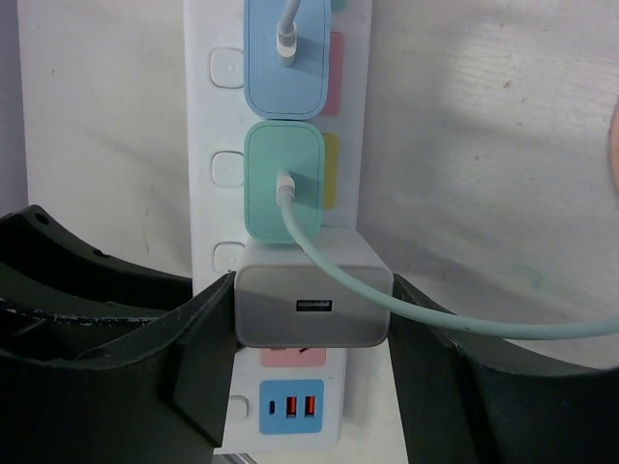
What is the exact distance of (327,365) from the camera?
0.634ft

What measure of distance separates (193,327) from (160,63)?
25.5cm

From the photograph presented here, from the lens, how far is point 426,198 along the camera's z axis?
0.183 m

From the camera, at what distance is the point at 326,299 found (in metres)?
0.121

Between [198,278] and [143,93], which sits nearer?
[198,278]

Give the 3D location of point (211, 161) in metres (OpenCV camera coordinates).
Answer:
(-0.045, -0.033, 0.163)

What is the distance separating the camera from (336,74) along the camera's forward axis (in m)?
0.164

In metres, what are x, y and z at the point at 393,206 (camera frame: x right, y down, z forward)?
(0.038, -0.016, 0.193)

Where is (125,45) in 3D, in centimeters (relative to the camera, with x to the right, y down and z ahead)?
(-15.3, -15.3, 30.0)

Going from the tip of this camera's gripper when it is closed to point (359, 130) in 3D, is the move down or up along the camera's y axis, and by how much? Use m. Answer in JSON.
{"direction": "up", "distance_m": 0.066}

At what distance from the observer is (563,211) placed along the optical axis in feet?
0.496

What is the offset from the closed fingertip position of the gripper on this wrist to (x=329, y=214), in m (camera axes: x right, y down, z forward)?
(0.007, -0.029, 0.025)

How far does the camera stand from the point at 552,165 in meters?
0.150

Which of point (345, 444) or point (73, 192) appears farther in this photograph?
point (73, 192)

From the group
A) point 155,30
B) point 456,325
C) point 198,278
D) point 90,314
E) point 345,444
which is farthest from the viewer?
point 155,30

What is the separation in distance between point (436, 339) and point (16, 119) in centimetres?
57.1

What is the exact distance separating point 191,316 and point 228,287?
1.08 inches

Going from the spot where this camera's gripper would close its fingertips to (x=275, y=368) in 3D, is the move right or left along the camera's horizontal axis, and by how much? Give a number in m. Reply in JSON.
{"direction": "left", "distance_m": 0.020}

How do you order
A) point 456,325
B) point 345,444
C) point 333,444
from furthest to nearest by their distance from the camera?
point 345,444 → point 333,444 → point 456,325

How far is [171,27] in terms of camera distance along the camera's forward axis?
26.5cm

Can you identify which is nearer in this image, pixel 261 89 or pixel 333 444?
pixel 261 89

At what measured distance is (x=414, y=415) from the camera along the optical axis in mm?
102

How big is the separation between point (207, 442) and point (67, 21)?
0.405 m

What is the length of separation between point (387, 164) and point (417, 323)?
0.110 m

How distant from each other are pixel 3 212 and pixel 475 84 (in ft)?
1.892

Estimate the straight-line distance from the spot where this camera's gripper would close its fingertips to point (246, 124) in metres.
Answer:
0.072

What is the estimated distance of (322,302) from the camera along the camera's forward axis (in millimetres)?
121
